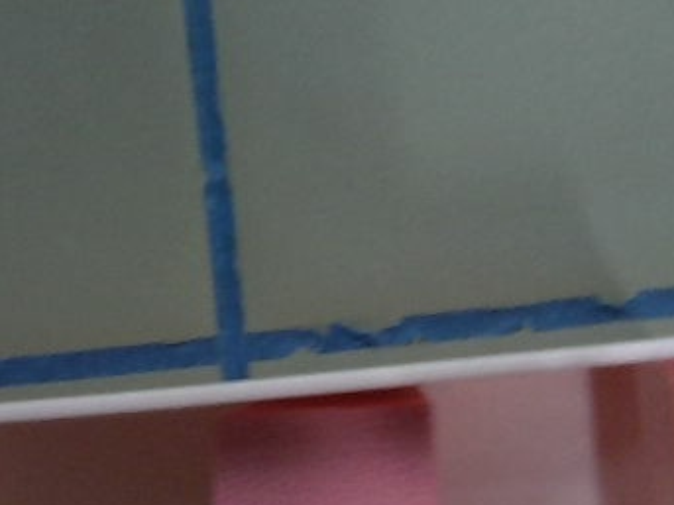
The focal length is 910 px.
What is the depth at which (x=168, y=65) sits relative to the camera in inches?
12.86

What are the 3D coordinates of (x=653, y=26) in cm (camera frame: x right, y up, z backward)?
(10.8, 7.7, -31.4)

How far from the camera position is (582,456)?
0.995ft

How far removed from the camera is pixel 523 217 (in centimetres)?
31.3

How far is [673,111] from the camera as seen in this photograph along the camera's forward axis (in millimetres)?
312

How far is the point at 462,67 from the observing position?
31.9cm

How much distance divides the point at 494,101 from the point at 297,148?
2.76 inches

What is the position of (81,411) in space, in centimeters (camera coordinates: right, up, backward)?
(-6.1, -3.8, -21.5)

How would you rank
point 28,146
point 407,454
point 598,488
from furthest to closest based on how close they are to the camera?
point 28,146
point 598,488
point 407,454

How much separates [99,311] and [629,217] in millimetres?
187

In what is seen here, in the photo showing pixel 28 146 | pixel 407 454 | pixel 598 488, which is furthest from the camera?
pixel 28 146

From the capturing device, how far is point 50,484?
0.32 m

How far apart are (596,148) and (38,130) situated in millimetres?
197

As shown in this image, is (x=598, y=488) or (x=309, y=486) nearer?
(x=309, y=486)

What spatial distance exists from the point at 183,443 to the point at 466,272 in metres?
0.12

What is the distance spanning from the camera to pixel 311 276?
0.32m

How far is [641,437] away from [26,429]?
212mm

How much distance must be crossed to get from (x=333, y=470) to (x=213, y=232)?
0.11 meters

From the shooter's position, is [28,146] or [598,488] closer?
[598,488]

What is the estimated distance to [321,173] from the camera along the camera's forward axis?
1.049 feet

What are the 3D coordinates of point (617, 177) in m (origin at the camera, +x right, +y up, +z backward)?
(0.096, 0.025, -0.311)

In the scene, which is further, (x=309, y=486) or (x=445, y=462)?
(x=445, y=462)

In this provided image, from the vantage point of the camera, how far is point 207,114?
0.33 m
